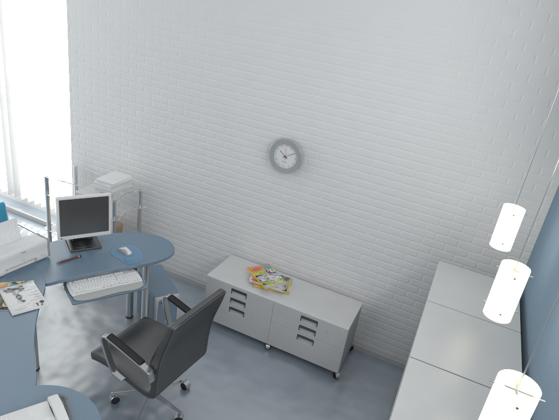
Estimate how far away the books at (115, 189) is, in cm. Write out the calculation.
Edges: (94, 187), (132, 186)
True size ~ 34.0 cm
Size in the image = sqrt((132 - 94)**2 + (187 - 186)**2) = 38 px
Focal length ~ 480 px
Depth = focal length * true size / size in the image = 480 * 34.0 / 38 = 429.5 cm
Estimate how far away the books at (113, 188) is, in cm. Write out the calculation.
Edges: (94, 186), (131, 185)
True size ~ 33.9 cm
Size in the image = sqrt((131 - 94)**2 + (186 - 185)**2) = 37 px
Depth = focal length * true size / size in the image = 480 * 33.9 / 37 = 439.8 cm
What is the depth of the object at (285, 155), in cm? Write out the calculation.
Edges: (285, 137), (285, 173)
True size ~ 28.0 cm
Size in the image = 173 - 137 = 36 px
Depth = focal length * true size / size in the image = 480 * 28.0 / 36 = 373.3 cm
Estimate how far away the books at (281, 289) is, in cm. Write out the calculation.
Edges: (249, 281), (291, 281)
True size ~ 34.6 cm
Size in the image = 291 - 249 = 42 px
Depth = focal length * true size / size in the image = 480 * 34.6 / 42 = 395.4 cm
